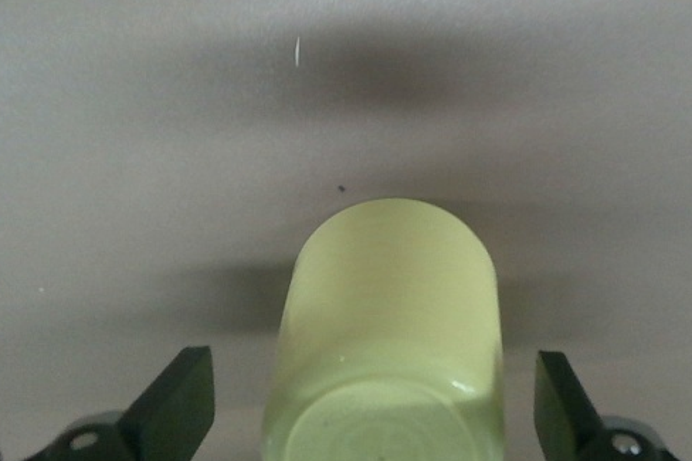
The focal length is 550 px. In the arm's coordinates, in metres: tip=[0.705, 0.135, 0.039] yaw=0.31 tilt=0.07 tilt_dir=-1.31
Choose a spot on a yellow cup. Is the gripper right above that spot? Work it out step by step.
Yellow cup: pixel (382, 410)
Where the gripper would land: (380, 363)
Offset right in the image ≈ 0.004 m
Offset up in the image ≈ 0.016 m, ignoring height (the point only appears below the landing spot because of the viewpoint)
Image right, in the arm's axes = (cos(yaw), sin(yaw)) = (cos(0.31), sin(0.31)) = (0.952, 0.305)
Image up, in the arm's axes = (-sin(yaw), cos(yaw)) = (-0.305, 0.952)
Move = offset right × image right + offset up × image up = 0.004 × (0.952, 0.305) + 0.016 × (-0.305, 0.952) = (-0.001, 0.016) m
Target = tip + move = (0.705, 0.135) + (-0.001, 0.016) = (0.704, 0.151) m
Distance to move = √((-0.001)² + 0.016²) = 0.016 m
Lined up (within 0.02 m)? 0.016 < 0.02, so yes
